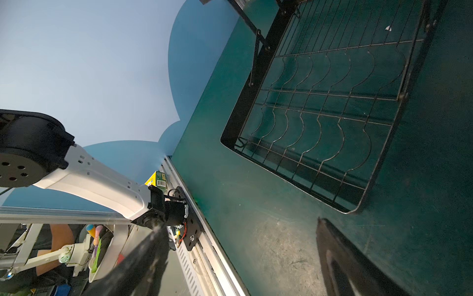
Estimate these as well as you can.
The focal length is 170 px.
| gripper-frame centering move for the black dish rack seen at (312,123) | 0.150 metres right; 0.038 metres down |
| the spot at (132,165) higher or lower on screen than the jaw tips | higher |
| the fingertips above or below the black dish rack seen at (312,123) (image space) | below |
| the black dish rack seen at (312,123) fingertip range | 0.281 metres |
